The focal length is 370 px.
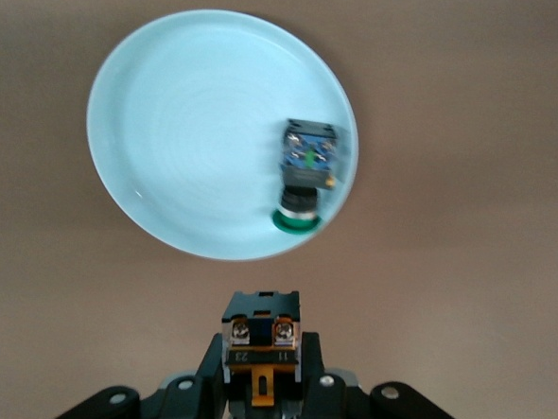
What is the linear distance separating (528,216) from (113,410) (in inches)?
13.00

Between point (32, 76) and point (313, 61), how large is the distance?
7.43 inches

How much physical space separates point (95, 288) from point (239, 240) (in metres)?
0.156

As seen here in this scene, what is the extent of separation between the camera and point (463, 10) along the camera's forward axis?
0.224 meters

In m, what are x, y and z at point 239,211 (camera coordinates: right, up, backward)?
(-0.032, -0.002, -0.304)

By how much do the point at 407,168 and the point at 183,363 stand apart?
32.3cm

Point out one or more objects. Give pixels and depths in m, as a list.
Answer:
- orange switch [261, 326]: 0.128 m
- light blue plate [173, 126]: 0.267 m
- blue-bodied switch [305, 165]: 0.251 m

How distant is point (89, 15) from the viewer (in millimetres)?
231

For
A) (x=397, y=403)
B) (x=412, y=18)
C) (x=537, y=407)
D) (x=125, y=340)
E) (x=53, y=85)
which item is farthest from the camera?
(x=537, y=407)

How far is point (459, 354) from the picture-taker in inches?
15.85

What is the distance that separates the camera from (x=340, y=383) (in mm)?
116

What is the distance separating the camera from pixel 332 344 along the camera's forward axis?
39.6cm

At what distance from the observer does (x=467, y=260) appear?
0.330 metres

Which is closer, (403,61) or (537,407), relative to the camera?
(403,61)

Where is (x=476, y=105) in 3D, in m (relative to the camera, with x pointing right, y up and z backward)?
(0.140, 0.074, -0.255)

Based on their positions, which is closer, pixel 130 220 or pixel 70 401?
pixel 130 220

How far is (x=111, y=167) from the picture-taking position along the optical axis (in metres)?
0.275

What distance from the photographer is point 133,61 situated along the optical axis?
238mm
